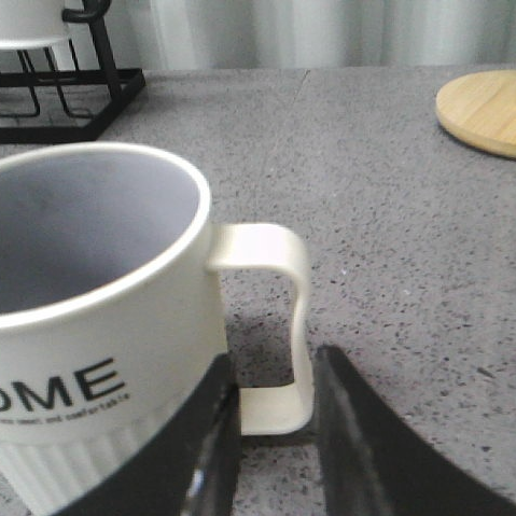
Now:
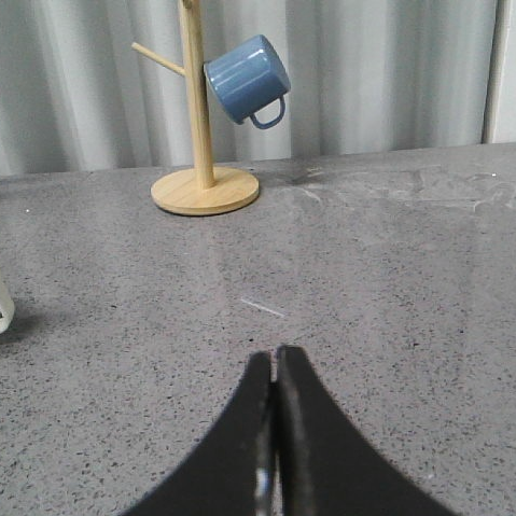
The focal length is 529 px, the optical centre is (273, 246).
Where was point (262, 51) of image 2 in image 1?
out of view
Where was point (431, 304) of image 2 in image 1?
out of view
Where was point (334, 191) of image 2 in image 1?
out of view
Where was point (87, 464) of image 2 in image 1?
out of view
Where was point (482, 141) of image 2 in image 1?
out of view
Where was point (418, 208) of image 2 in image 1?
out of view
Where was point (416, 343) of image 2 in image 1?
out of view
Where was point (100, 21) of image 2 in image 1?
out of view
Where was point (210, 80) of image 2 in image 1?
out of view
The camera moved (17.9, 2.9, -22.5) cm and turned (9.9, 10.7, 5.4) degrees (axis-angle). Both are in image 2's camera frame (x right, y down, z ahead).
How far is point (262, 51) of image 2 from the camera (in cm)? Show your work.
Same point in image 1: out of view, so can't triangulate
Estimated depth ≈ 53.6 cm
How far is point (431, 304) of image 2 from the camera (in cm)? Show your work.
Same point in image 1: out of view, so can't triangulate
Estimated depth ≈ 40.6 cm
